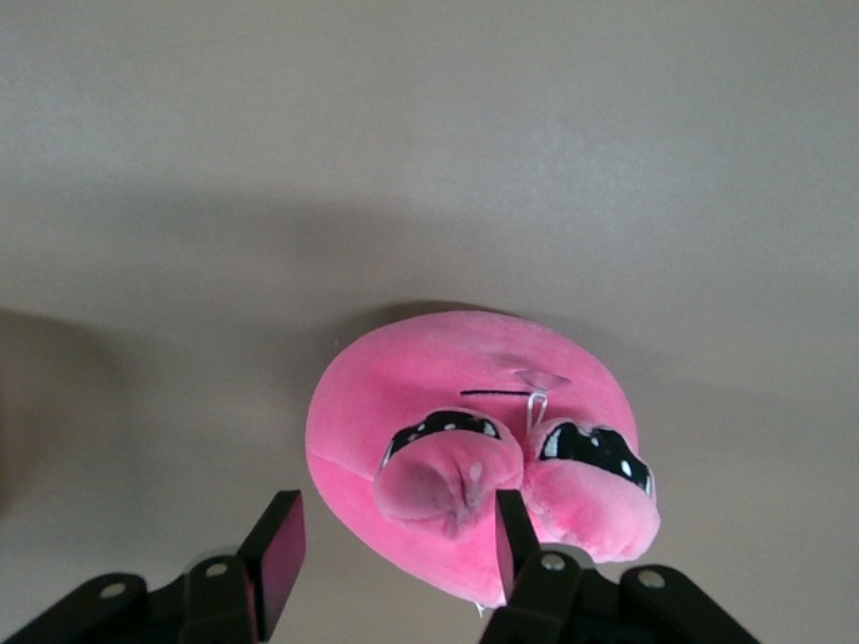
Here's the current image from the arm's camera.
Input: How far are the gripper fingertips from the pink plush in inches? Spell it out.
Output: two inches
